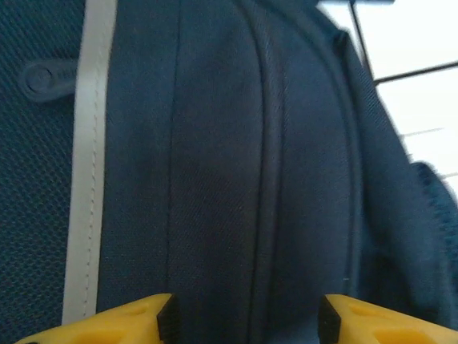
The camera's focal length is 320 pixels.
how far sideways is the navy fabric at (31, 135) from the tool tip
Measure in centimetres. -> Left: 6.8 centimetres.
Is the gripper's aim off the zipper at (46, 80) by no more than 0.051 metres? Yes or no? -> No.
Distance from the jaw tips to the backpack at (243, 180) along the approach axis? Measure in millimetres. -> About 21 millimetres.
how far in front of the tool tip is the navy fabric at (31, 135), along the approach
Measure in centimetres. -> About 2.7 centimetres.
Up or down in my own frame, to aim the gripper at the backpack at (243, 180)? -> Up.
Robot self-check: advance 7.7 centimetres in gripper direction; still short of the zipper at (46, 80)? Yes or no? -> No.
